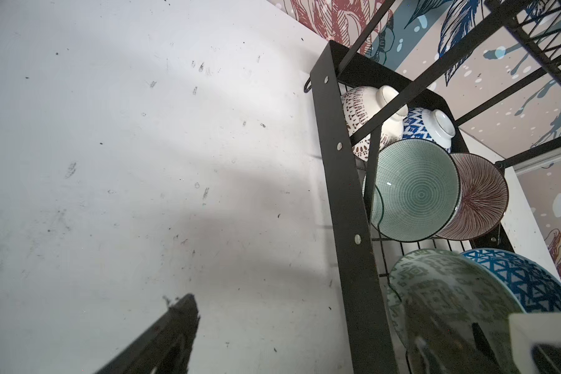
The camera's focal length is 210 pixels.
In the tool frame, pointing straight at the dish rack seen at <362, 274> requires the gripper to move down.
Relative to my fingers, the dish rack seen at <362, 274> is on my right.
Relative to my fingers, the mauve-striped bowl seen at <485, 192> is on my right.
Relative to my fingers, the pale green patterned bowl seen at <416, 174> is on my right.
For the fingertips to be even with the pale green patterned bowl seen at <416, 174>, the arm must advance 16.9 cm.
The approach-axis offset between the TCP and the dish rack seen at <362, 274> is 6.9 cm.
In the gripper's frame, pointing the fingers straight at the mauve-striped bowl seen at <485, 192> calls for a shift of 26.5 cm to the right and 5.6 cm down.
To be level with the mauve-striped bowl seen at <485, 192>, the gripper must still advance 19.2 cm.
